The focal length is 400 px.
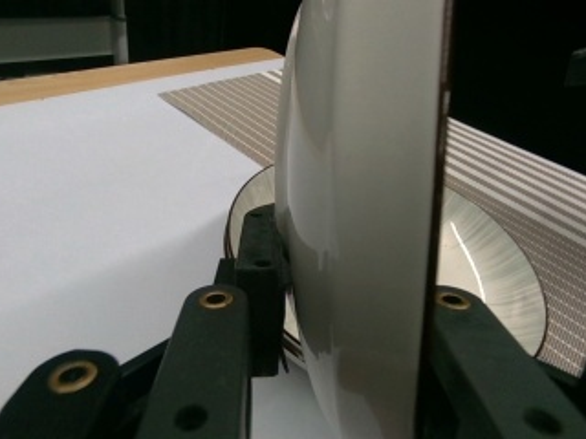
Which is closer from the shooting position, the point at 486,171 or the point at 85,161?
the point at 85,161

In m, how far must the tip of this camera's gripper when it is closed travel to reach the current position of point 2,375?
0.153

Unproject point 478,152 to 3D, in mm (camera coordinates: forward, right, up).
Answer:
(449, 205, 74)

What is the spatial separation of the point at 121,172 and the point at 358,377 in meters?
0.275

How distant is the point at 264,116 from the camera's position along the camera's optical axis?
413mm

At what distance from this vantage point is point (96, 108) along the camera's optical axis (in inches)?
14.24

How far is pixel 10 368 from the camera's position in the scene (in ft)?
0.554

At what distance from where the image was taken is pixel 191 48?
1.604 metres

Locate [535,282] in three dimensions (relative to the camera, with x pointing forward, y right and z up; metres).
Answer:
(0.229, 0.136, -0.035)

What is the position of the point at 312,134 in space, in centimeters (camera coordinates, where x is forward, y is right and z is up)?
(7.1, 0.3, 1.5)

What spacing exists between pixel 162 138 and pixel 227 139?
58 mm

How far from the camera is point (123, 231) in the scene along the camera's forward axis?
24.8 cm

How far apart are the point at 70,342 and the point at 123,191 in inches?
4.88

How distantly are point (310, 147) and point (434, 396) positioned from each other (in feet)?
0.155

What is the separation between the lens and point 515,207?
0.372m

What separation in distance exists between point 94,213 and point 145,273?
0.214 ft

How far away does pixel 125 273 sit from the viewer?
8.79 inches

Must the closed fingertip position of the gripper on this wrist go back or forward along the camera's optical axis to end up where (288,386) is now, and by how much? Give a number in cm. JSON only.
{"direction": "forward", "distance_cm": 7.8}

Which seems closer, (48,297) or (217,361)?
(217,361)

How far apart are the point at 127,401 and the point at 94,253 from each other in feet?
0.629

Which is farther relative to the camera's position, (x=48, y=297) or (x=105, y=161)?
(x=105, y=161)

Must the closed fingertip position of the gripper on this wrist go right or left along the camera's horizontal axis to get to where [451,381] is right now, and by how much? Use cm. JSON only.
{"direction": "right", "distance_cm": 2.0}

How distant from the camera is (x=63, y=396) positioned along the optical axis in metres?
0.054

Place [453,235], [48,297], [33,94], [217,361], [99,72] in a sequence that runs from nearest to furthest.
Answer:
[217,361]
[48,297]
[453,235]
[33,94]
[99,72]

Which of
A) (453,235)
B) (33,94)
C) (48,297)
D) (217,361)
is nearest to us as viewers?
(217,361)

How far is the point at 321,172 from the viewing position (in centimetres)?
6.7

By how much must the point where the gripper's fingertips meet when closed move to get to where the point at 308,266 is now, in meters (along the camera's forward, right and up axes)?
(-0.037, 0.000, -0.001)
